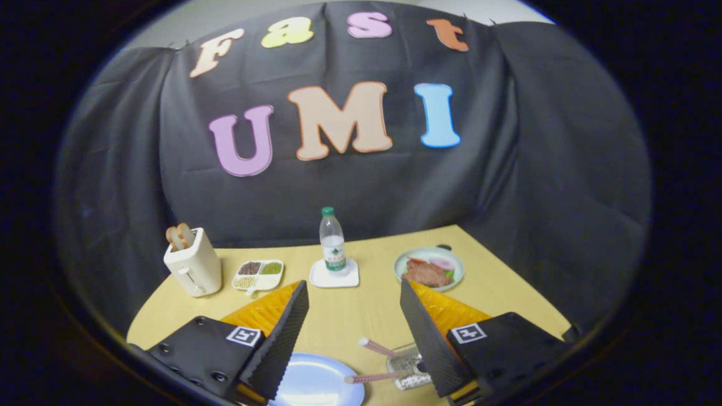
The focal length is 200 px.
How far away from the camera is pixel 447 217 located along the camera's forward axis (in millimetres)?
843

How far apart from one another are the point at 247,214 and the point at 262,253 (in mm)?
207

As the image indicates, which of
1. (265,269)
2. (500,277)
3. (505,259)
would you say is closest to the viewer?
(500,277)

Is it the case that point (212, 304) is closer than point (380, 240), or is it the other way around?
point (212, 304)

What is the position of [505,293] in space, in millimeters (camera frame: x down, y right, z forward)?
(260, 367, 368)

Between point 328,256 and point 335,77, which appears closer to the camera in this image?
point 328,256

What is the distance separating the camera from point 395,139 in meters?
0.729

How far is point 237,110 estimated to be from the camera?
59.8cm

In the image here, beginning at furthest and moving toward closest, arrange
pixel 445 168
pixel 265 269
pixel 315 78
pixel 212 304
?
pixel 445 168 → pixel 315 78 → pixel 265 269 → pixel 212 304

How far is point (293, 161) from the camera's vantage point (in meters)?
0.701

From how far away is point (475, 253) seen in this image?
0.585 metres

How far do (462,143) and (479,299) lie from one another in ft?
2.267

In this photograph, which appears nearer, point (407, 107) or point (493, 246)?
point (407, 107)

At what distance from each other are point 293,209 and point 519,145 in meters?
1.129

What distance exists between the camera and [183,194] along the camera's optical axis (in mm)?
652

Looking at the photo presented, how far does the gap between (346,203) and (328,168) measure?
167 millimetres

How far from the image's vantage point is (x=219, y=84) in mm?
537

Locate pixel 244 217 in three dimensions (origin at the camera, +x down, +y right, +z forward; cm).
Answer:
(6.9, -47.4, 73.7)

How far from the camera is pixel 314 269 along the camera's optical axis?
55.1 cm

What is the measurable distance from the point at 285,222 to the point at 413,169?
0.560 m

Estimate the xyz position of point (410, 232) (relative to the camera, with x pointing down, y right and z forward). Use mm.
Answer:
(143, 211, 843)

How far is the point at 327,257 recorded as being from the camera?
1.641ft

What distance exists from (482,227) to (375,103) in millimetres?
820
